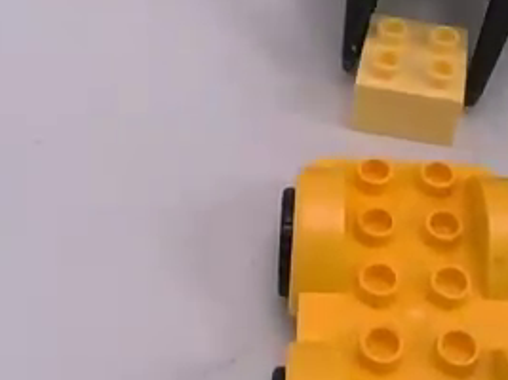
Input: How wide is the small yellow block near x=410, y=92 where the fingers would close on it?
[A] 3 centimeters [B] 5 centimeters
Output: [A] 3 centimeters
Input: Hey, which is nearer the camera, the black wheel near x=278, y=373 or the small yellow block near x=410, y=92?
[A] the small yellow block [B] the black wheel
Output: [B] the black wheel
